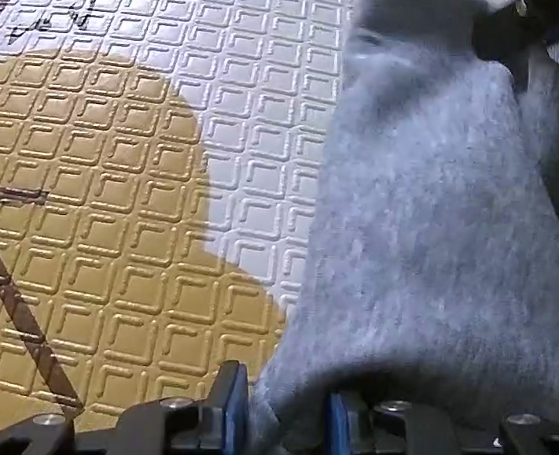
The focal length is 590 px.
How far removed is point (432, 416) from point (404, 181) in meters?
0.088

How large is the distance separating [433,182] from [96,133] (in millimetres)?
121

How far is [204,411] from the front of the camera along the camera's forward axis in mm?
105

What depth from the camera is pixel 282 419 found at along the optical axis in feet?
0.442

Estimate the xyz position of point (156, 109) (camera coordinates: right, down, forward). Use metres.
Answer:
(-0.047, -0.045, 0.218)

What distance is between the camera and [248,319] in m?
0.181

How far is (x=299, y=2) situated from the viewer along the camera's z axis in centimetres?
26.7

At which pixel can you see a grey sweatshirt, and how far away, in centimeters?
(483, 233), 16.0 centimeters

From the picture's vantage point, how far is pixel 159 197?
0.650 feet

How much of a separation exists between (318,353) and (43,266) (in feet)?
0.315

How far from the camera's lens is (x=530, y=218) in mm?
165

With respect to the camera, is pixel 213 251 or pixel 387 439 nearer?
pixel 387 439

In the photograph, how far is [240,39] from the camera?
0.246 meters

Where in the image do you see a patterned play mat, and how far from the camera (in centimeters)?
(11, 154), 19.8 centimeters

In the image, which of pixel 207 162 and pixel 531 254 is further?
pixel 207 162

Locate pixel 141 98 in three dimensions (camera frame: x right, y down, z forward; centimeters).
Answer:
(-5.4, -5.0, 22.0)

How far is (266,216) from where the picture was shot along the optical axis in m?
0.201

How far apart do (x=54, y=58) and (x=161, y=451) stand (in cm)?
19.1

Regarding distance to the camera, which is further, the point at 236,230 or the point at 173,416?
the point at 236,230
